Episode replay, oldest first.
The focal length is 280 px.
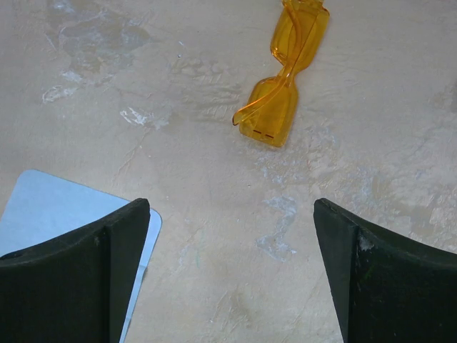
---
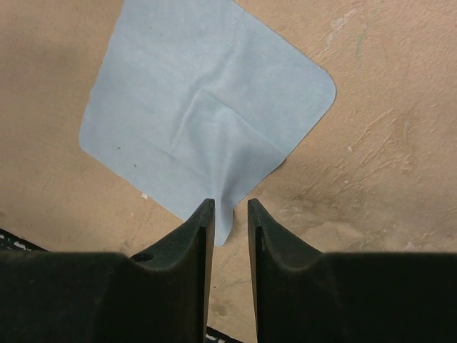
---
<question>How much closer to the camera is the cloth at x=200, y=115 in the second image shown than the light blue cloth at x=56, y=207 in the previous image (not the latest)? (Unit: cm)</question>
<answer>7.2 cm.</answer>
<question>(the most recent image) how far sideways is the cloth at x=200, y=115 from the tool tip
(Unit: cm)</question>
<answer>Left 1.9 cm.</answer>
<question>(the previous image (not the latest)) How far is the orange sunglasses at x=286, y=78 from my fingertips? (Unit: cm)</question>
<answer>15.8 cm.</answer>
